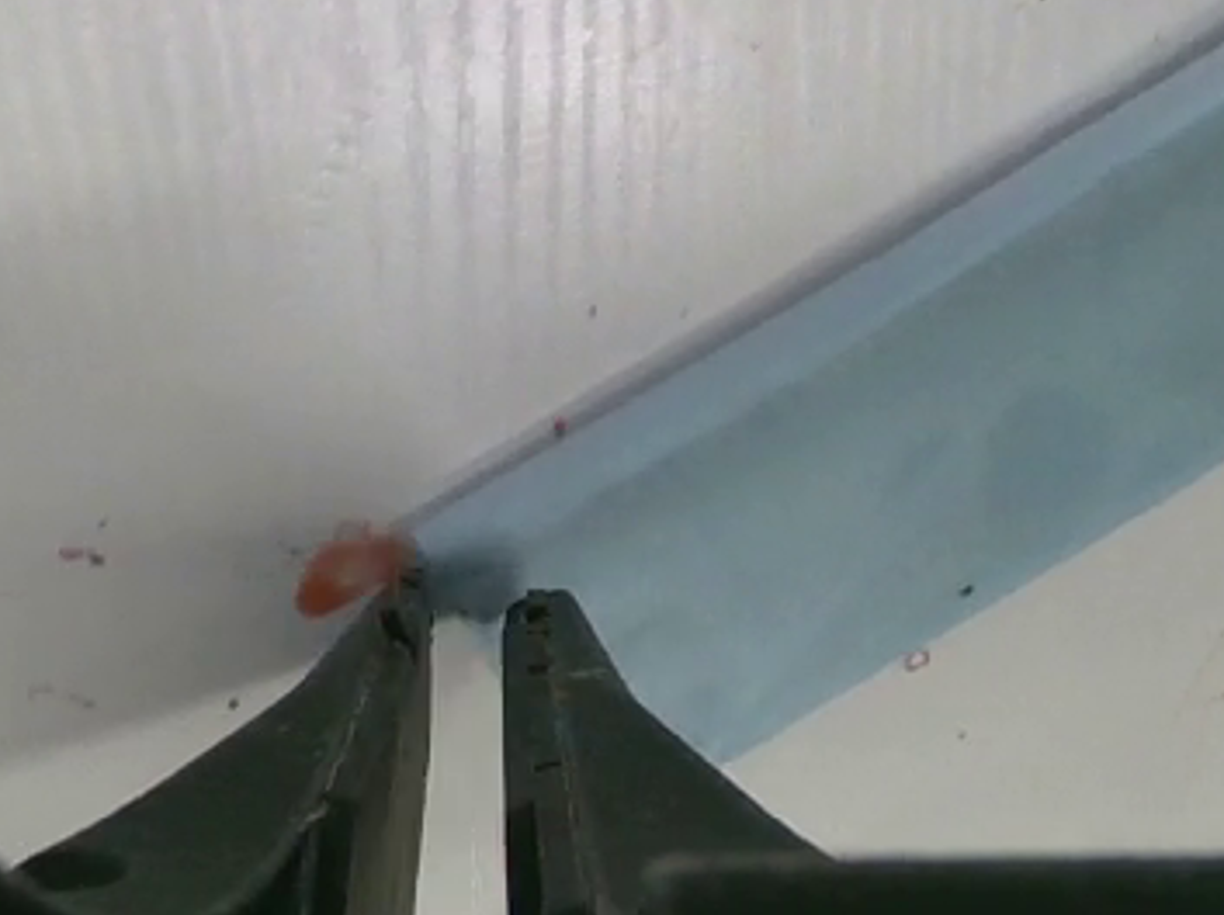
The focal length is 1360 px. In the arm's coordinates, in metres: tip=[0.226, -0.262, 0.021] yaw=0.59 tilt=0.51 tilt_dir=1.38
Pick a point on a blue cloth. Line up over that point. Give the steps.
Blue cloth: pixel (1052, 431)
Spot straight below the gripper: (462, 591)
Gap right in the picture ~ 0.080 m
Gap up in the picture ~ 0.004 m
Picture right, in the arm's axes = (cos(yaw), sin(yaw)) = (cos(0.59), sin(0.59)) = (0.831, 0.556)
Picture up, in the arm's axes = (-sin(yaw), cos(yaw)) = (-0.556, 0.831)
Move = gap right * picture right + gap up * picture up = 0.080 * (0.831, 0.556) + 0.004 * (-0.556, 0.831) = (0.064, 0.048) m
Target = tip + move = (0.226, -0.262) + (0.064, 0.048) = (0.290, -0.214) m
Distance to move = sqrt(0.064**2 + 0.048**2) = 0.080 m
Already lined up (within 0.02 m)? 0.080 >= 0.02, so no
